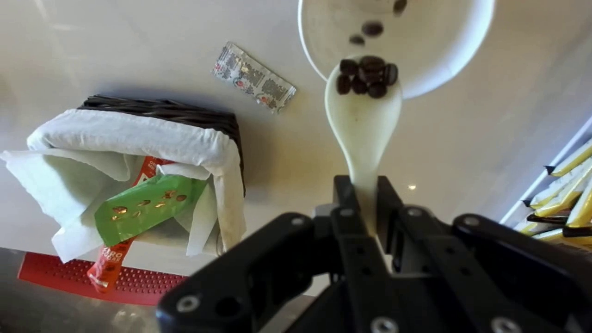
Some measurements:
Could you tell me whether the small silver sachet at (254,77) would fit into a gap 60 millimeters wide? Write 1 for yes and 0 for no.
1
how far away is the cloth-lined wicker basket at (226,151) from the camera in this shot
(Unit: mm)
I'd say 292 millimeters.
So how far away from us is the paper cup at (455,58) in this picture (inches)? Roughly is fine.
Roughly 7 inches.
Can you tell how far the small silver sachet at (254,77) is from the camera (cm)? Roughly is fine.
Approximately 31 centimeters.
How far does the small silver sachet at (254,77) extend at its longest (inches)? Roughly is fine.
Maybe 3 inches.
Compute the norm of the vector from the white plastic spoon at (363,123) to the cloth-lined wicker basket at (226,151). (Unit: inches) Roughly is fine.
Just about 6 inches.
